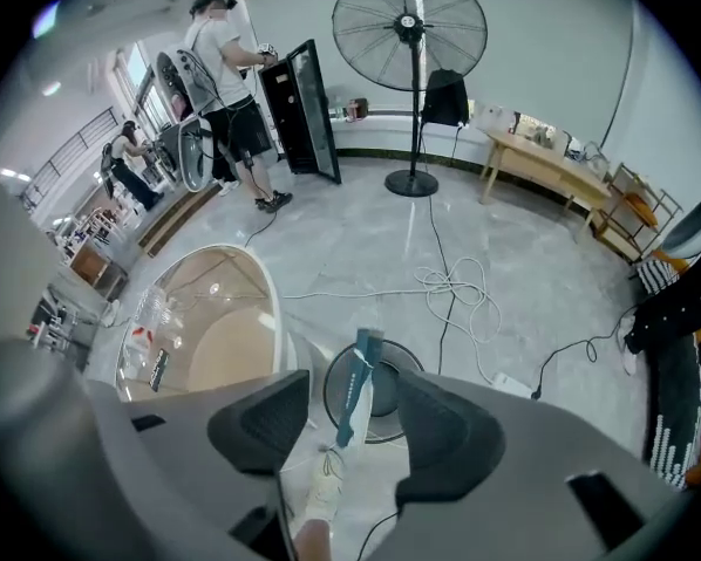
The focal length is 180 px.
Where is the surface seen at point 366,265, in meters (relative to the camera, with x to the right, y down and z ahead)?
(0.076, -0.074, 0.842)

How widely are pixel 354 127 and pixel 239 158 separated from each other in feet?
3.723

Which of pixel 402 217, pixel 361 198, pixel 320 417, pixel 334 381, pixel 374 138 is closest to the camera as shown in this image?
pixel 334 381

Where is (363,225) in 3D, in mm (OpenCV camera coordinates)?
(78, -323, 1004)

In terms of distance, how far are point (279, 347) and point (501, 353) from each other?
761mm

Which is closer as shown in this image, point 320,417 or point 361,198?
point 320,417

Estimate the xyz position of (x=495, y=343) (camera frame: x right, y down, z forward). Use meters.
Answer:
(0.564, 0.247, 0.547)

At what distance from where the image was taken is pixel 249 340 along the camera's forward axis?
0.513 meters

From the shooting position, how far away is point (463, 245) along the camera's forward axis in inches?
32.42

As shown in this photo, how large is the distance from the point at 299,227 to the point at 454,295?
95.7 centimetres

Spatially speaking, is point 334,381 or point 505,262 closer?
point 334,381

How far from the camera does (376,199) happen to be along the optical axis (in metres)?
1.137

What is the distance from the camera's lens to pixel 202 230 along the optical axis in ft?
4.503

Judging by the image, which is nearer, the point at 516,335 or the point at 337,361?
the point at 337,361

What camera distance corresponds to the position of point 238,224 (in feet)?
4.155

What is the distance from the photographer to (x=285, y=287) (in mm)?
843

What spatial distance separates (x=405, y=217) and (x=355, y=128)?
119.5cm

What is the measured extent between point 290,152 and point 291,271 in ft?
4.339

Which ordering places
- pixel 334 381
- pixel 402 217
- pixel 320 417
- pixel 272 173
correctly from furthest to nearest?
pixel 272 173
pixel 402 217
pixel 320 417
pixel 334 381

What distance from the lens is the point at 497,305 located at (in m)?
0.626

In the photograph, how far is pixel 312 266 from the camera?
2.913ft

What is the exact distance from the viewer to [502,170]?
105.6 cm

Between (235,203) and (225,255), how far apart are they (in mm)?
1541
